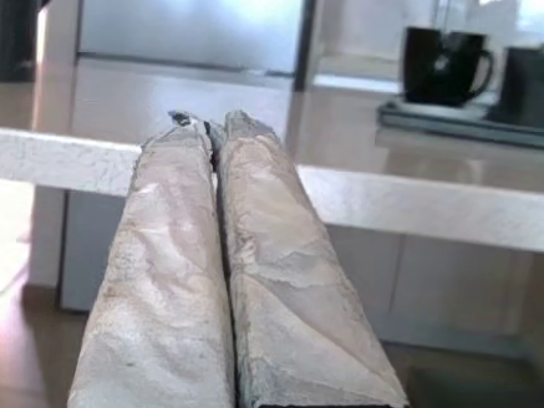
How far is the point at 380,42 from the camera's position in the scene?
9.605ft

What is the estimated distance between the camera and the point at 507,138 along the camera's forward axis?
832mm

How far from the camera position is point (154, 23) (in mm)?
2239

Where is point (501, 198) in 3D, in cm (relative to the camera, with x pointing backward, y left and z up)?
(-58.5, -15.2, 0.4)

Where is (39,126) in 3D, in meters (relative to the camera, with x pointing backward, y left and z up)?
(-0.604, 0.179, 0.060)

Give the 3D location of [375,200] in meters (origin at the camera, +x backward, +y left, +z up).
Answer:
(-0.586, -0.069, 0.003)

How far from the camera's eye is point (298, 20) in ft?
7.363

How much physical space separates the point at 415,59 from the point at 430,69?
0.074 feet

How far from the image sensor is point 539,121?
0.835 metres

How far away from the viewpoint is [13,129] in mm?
578

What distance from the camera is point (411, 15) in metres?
2.862

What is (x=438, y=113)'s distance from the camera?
35.62 inches

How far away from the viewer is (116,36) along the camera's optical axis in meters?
2.250
